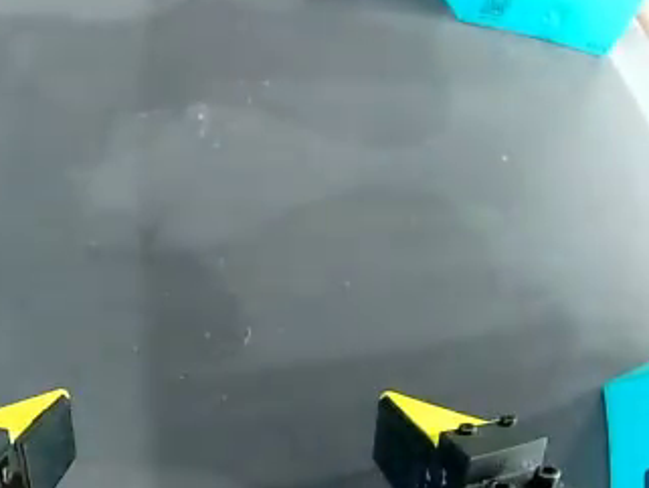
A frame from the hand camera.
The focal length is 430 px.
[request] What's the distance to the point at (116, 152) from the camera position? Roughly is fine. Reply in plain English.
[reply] 0.28 metres, roughly.
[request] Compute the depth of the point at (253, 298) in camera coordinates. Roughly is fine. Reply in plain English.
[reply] Looks like 0.26 metres.
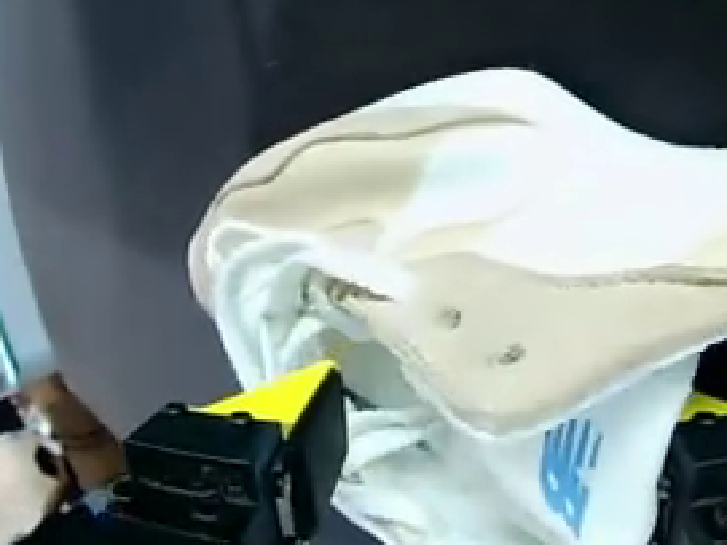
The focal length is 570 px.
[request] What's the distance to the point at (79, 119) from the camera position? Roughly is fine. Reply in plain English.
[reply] 0.40 metres, roughly.
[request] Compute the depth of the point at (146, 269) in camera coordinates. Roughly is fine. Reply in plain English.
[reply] Looks like 0.39 metres.
